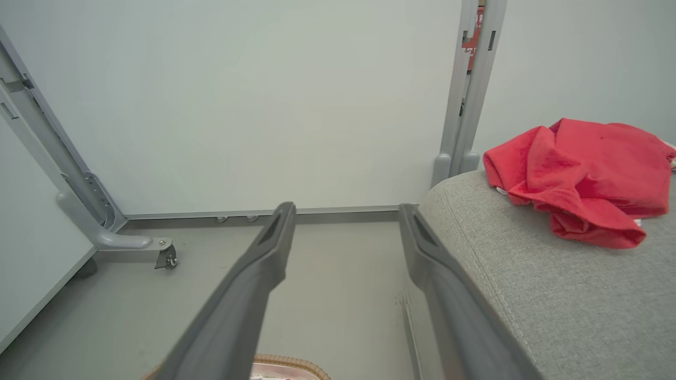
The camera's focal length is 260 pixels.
Question: How far is the garment at (581, 174) from me, looking through this camera?
[A] 12.2 centimetres
[B] 22.7 centimetres
Answer: [B] 22.7 centimetres

Question: Depth estimate for the point at (460, 127), please.
[A] 38.6 centimetres
[B] 59.9 centimetres
Answer: [B] 59.9 centimetres

Question: Need depth of the point at (489, 136) from the camera.
[A] 88.4 centimetres
[B] 27.9 centimetres
[C] 41.0 centimetres
[D] 60.2 centimetres
Answer: [D] 60.2 centimetres

Question: From the garment at (581, 174), how far is the point at (460, 127)?
[A] 39.9 centimetres
[B] 18.8 centimetres
[C] 179.4 centimetres
[D] 84.6 centimetres
Answer: [A] 39.9 centimetres

Question: What's the depth to the point at (513, 19)?
[A] 24.1 centimetres
[B] 48.1 centimetres
[C] 12.1 centimetres
Answer: [B] 48.1 centimetres

Question: How far away from the viewer does the point at (330, 32) sit?
[A] 50.2 centimetres
[B] 107.8 centimetres
[C] 496.9 centimetres
[D] 231.4 centimetres
Answer: [A] 50.2 centimetres

